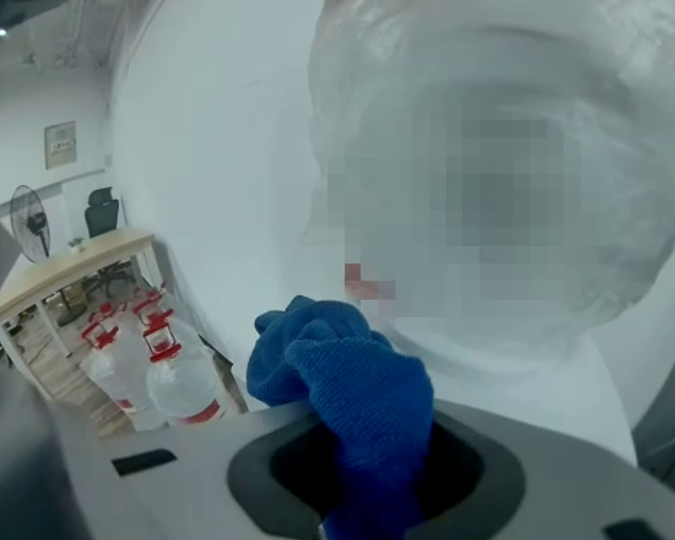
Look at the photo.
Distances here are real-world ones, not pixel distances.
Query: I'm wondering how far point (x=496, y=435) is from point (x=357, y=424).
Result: about 5.0 cm
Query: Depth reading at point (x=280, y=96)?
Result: about 35.9 cm
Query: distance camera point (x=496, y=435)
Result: about 5.1 cm
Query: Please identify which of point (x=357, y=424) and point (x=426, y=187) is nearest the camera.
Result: point (x=357, y=424)
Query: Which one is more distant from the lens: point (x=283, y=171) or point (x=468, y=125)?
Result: point (x=283, y=171)
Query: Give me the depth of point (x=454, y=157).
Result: about 21.6 cm
